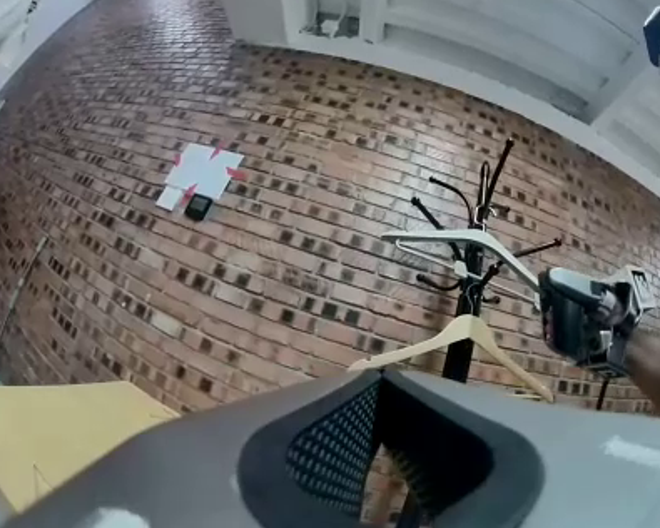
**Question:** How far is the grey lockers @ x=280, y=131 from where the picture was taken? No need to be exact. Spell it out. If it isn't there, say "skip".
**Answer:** skip

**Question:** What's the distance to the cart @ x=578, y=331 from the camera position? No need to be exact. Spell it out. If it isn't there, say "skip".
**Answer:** skip

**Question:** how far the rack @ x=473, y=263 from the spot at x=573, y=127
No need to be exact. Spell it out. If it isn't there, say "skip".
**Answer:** One hundred thirty-nine centimetres.

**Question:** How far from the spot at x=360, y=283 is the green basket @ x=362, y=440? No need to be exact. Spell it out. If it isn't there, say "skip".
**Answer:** skip

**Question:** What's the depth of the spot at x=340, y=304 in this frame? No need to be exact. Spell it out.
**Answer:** Seventy-nine centimetres.

